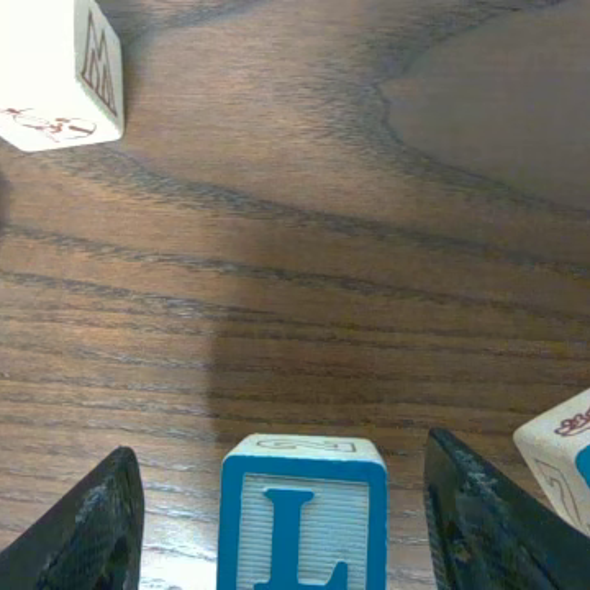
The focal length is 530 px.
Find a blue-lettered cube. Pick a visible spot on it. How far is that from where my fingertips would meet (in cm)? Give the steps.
Where the fingertips would meet: at (265, 487), depth ≈ 9.5 cm
Blue-lettered cube: at (302, 538), depth ≈ 8.3 cm
Forward = object depth - fingertip depth = 8.3 - 9.5 = -1.2 cm
Right of the fingertips ≈ 0.6 cm
Down from the fingertips ≈ 0.4 cm
Distance = √(forward² + right² + down²) = √((-1.2)² + 0.6² + 0.4²) = 1.4 cm
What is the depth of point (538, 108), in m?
0.133
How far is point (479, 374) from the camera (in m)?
0.125
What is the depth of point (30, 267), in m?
0.140
